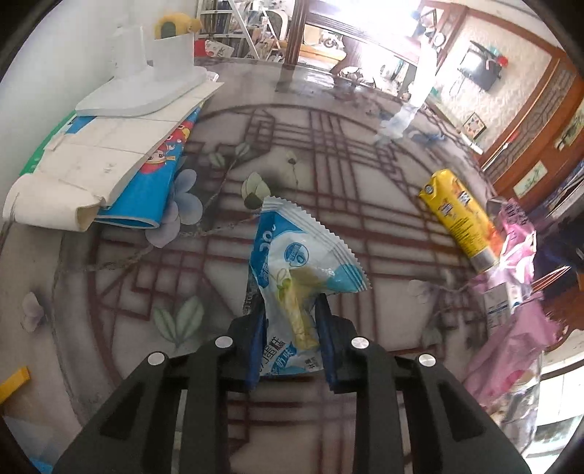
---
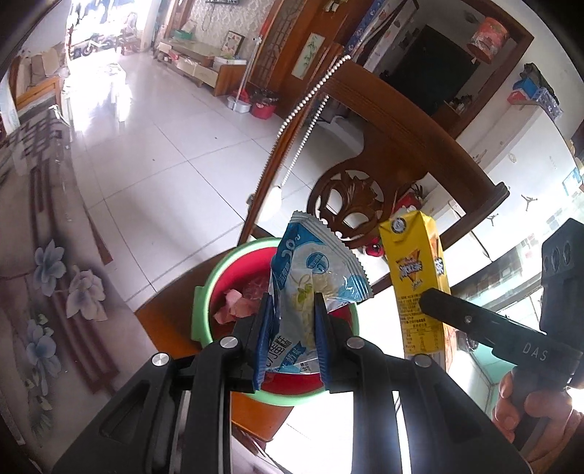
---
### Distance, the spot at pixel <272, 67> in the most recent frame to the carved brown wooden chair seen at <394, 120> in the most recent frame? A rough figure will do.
2.01 m

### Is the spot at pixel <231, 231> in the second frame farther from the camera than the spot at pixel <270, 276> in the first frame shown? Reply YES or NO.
YES

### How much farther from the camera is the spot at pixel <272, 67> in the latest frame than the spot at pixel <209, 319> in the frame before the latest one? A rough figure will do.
1.49 m

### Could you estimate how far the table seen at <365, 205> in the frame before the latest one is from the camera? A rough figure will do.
0.21 m

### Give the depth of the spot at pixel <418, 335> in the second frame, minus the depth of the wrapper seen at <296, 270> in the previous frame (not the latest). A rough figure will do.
0.04 m

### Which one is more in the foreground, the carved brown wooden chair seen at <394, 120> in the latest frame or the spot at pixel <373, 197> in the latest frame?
the carved brown wooden chair seen at <394, 120> in the latest frame

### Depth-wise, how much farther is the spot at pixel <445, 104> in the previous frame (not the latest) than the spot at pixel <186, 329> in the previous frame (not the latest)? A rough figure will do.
2.09 m

